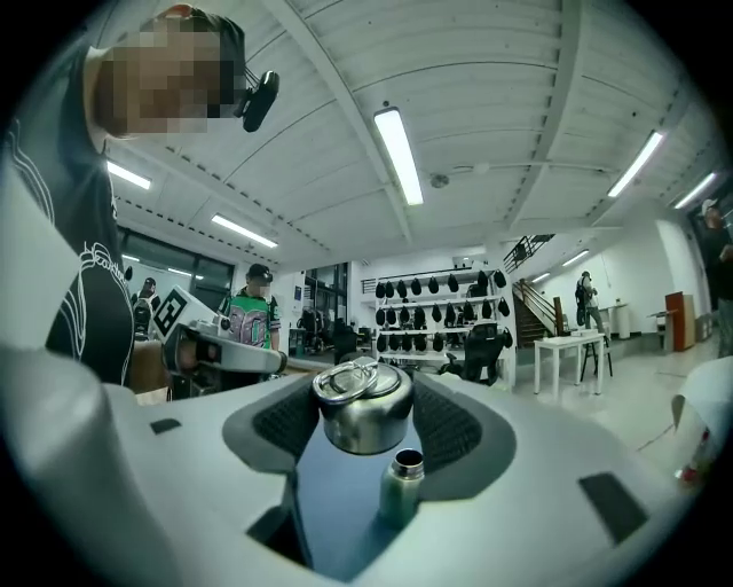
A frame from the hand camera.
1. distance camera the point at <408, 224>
Around 2.917 meters.
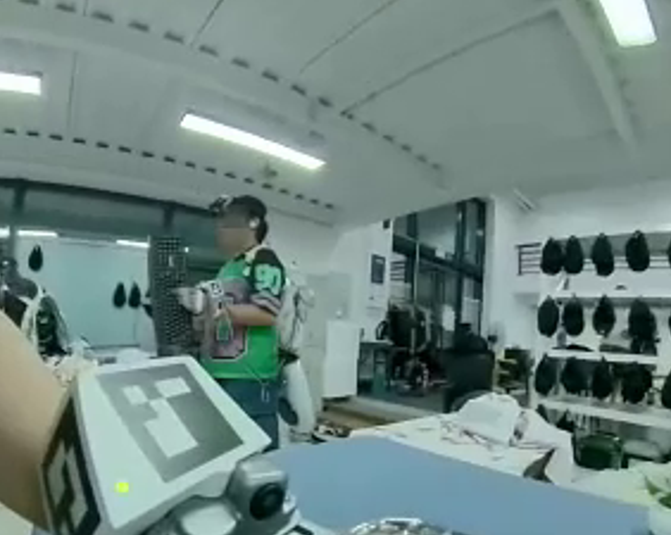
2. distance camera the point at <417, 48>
Around 2.246 meters.
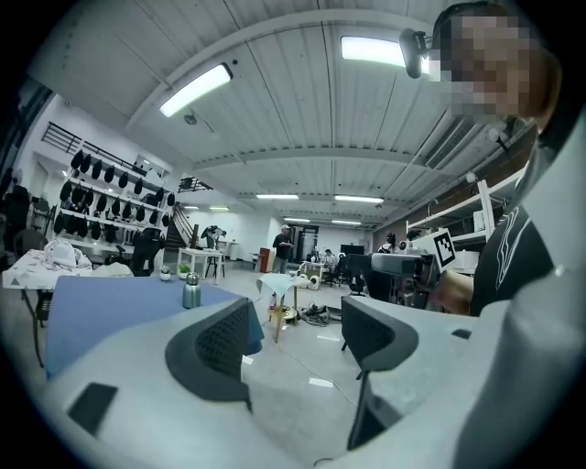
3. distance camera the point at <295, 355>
Around 1.202 meters.
